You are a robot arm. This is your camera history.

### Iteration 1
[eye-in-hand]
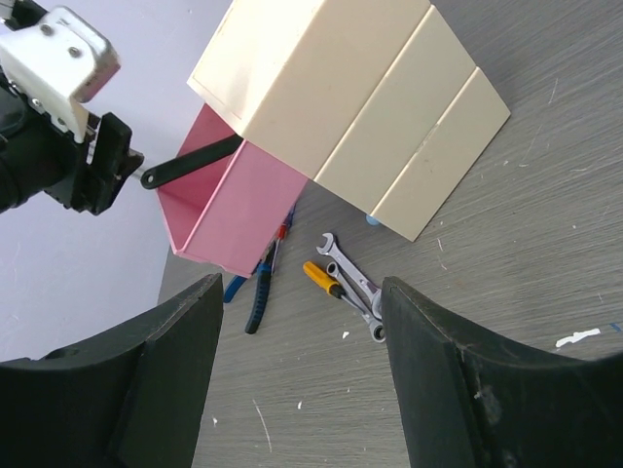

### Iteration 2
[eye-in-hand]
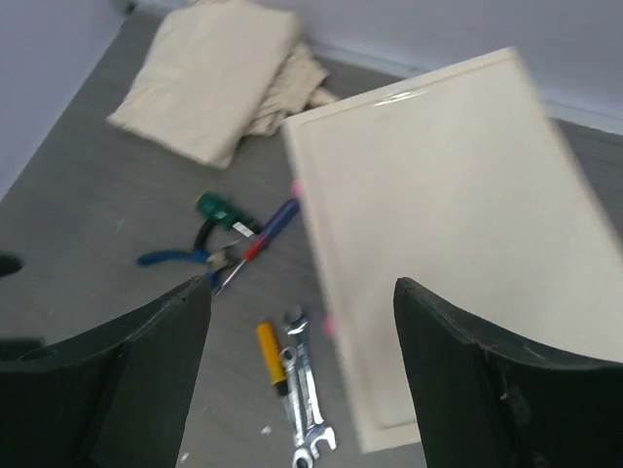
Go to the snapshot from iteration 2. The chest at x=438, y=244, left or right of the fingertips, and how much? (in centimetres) For the chest at x=438, y=244: 8.4 centimeters to the right.
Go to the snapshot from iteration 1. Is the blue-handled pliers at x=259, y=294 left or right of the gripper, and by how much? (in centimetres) Close to 7.0 centimeters to the left.
